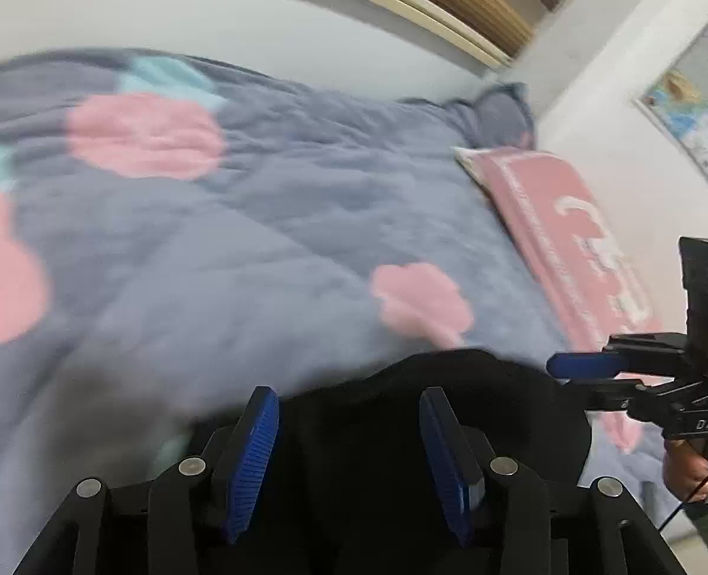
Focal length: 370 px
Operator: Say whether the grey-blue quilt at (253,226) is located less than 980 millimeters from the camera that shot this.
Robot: Yes.
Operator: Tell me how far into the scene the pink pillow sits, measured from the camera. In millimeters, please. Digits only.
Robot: 673
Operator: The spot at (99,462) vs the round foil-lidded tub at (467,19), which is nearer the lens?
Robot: Not visible.
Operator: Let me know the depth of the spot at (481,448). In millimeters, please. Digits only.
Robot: 83
